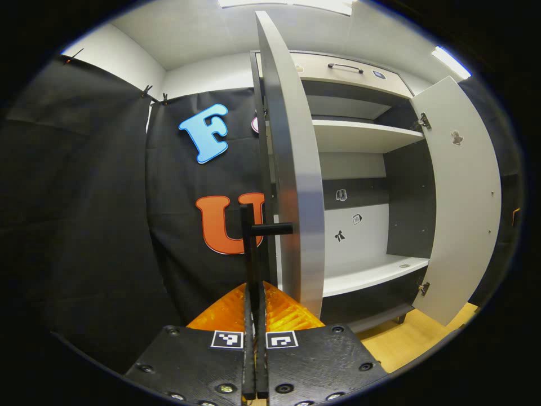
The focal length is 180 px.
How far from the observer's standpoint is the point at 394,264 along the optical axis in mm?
445

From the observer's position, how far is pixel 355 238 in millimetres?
619

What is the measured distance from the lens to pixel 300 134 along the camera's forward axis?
0.313 feet

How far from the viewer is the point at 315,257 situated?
96 mm

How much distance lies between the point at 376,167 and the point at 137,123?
1126 millimetres

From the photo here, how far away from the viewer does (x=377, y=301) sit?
50.8 cm

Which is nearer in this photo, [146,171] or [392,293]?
[392,293]

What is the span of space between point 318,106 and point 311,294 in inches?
24.73

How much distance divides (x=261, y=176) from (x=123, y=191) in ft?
2.09

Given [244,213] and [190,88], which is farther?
[190,88]

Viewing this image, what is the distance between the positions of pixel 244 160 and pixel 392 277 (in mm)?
768

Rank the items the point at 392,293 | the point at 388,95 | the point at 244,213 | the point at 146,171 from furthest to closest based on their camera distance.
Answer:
1. the point at 146,171
2. the point at 392,293
3. the point at 388,95
4. the point at 244,213

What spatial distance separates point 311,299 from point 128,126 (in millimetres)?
988

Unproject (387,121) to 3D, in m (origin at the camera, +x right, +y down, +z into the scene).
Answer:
(0.449, -0.350, 0.514)

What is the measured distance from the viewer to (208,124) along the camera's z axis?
790 mm

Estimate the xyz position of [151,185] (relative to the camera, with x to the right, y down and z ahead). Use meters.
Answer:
(-0.577, -0.099, 0.742)

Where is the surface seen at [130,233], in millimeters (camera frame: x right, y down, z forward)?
(-605, 147, 602)

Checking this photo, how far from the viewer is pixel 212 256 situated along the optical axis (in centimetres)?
77.6

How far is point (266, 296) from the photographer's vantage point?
0.11 meters

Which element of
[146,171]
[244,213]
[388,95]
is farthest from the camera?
[146,171]

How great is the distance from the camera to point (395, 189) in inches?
22.21

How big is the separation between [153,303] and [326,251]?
84.0 cm

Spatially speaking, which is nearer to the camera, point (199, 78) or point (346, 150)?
point (346, 150)
